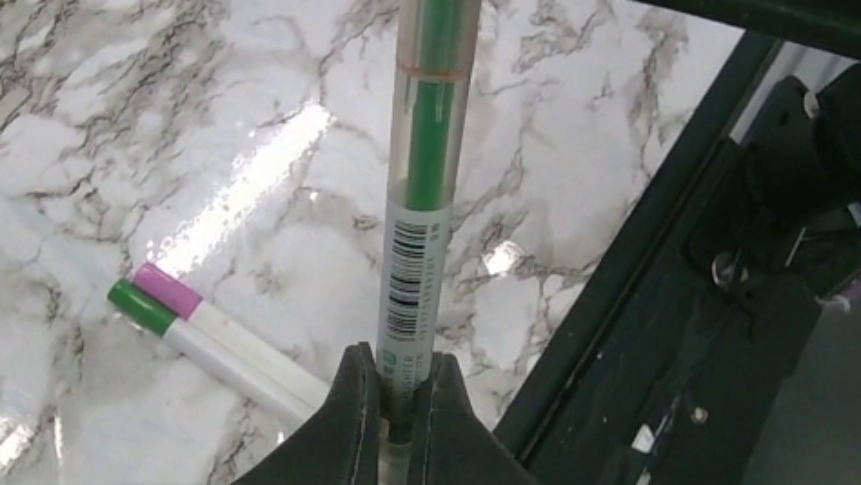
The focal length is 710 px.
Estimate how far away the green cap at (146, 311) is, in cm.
30.9
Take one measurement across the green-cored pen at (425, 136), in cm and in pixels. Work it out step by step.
Physical size ≈ 1.0 cm
Opposite edges: (390, 134), (459, 139)
Apparent size = √((459 - 390)² + (139 - 134)²) = 69 px
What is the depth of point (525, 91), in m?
0.443
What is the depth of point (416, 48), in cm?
9.3
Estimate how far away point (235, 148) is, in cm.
36.0
